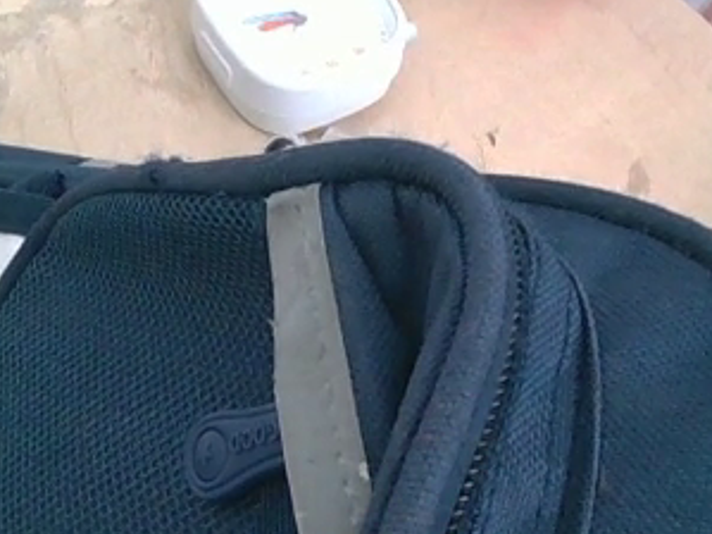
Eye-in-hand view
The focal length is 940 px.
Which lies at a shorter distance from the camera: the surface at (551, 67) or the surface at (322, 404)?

the surface at (322, 404)

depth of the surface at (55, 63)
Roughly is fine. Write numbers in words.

forty-five centimetres

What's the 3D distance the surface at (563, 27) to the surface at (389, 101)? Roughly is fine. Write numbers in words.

fifteen centimetres

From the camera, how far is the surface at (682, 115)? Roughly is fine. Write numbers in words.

fifty-seven centimetres

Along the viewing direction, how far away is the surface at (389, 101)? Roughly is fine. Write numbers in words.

fifty centimetres

